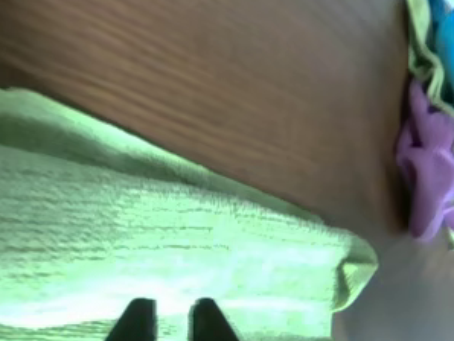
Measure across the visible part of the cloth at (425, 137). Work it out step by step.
True size: about 14.8 cm
Endpoints: (414, 79), (443, 222)
Size in pixels = sqrt((443 - 414)^2 + (222 - 79)^2) = 146 px
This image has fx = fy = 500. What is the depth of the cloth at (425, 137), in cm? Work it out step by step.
Distance = focal length * true size / size in pixels = 500 * 14.8 / 146 = 50.7 cm
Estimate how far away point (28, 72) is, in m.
0.190
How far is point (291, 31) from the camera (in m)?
0.340
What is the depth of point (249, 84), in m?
0.300
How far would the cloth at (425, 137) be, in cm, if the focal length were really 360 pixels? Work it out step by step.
Distance = focal length * true size / size in pixels = 360 * 14.8 / 146 = 36.5 cm
